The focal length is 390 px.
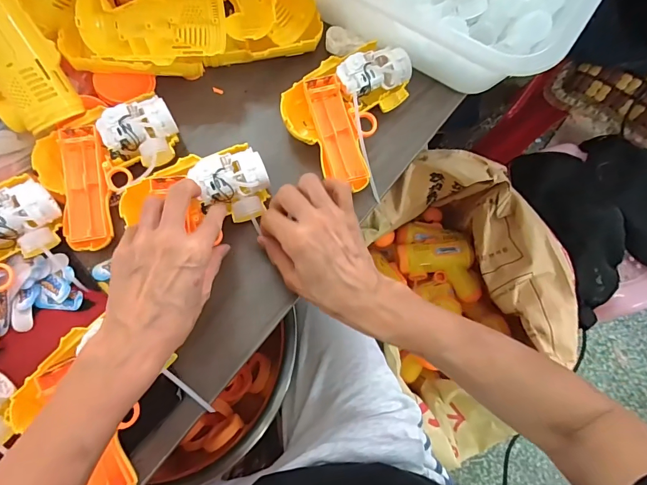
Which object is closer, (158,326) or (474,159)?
(158,326)

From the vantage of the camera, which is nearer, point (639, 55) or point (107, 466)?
point (107, 466)

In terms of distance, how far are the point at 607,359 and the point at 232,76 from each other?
3.730ft

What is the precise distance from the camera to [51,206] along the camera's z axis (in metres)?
0.338

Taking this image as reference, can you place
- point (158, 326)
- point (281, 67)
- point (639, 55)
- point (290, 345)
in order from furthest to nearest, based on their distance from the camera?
point (639, 55), point (290, 345), point (281, 67), point (158, 326)

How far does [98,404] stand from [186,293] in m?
0.087

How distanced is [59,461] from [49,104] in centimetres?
30.4

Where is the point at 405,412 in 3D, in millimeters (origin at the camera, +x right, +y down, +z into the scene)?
(102, 213, 497)

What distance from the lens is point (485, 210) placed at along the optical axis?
647 mm

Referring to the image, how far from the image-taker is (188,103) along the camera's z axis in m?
0.411

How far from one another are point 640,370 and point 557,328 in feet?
2.281

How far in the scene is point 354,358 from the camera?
50.5 centimetres

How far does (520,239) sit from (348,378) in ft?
1.133

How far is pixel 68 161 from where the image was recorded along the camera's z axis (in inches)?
14.09

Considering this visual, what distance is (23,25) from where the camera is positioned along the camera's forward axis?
1.095 feet

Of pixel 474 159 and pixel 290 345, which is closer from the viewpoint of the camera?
pixel 290 345

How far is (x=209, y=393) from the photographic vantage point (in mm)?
330

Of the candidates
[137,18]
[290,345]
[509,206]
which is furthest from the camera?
[509,206]

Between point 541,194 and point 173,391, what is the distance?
632mm

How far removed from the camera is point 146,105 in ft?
1.194

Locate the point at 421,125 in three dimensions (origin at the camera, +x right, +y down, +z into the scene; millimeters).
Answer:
(104, -124, 421)

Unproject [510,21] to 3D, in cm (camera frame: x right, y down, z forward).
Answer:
(18.5, -21.9, 39.9)

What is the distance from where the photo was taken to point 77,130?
363 millimetres
